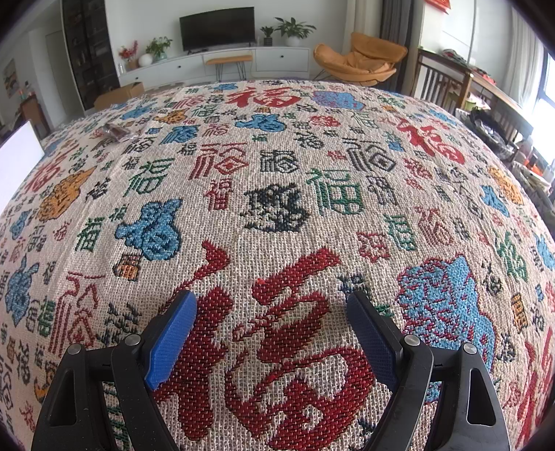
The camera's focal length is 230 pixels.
The picture puts the spot at (286, 53) at a depth of 1.963m.
The picture puts the spot at (141, 352) at a depth of 0.058m.
The picture puts the spot at (354, 415) at a depth of 0.075m.
The picture puts the spot at (212, 80) at a depth of 2.134m.
The picture puts the spot at (305, 324) at a depth of 0.108m.
The picture puts the spot at (274, 239) at a depth of 0.142m.
Along the camera's viewing axis, the spot at (417, 240) is 0.142m out.
